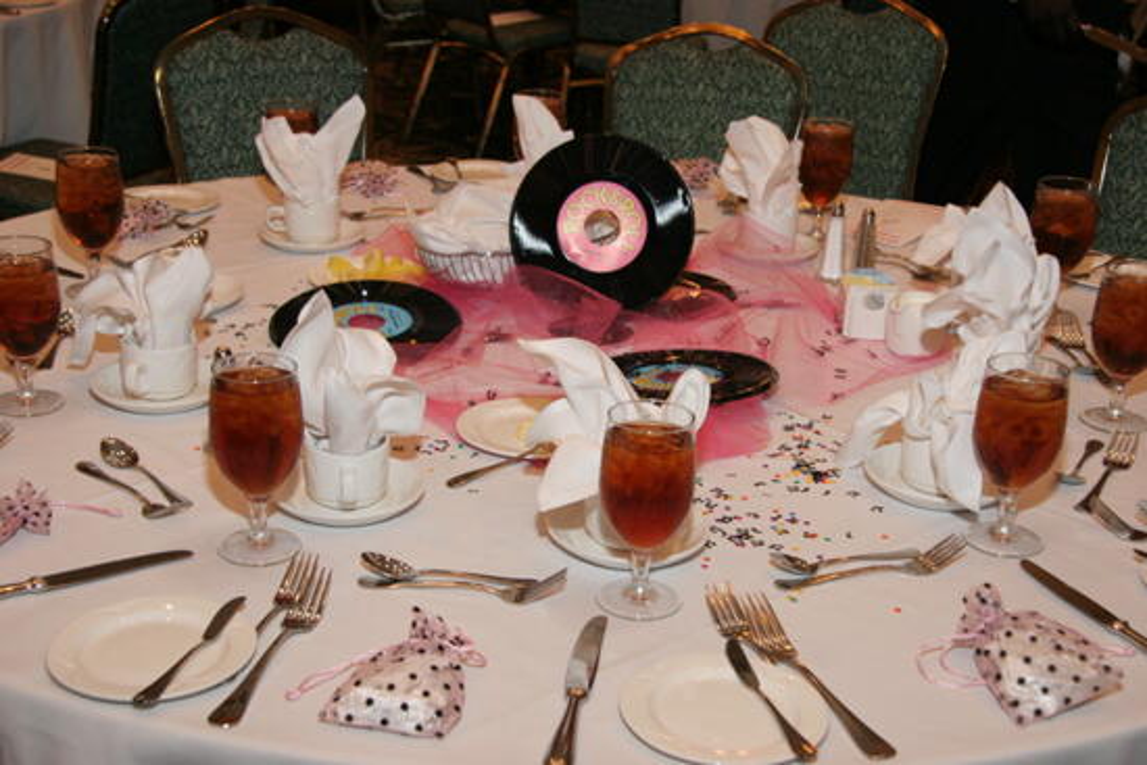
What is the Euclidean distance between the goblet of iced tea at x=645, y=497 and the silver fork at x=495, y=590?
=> 0.5 ft
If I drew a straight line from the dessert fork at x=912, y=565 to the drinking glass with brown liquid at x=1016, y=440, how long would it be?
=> 0.4 ft
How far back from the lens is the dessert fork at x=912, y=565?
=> 5.6 ft
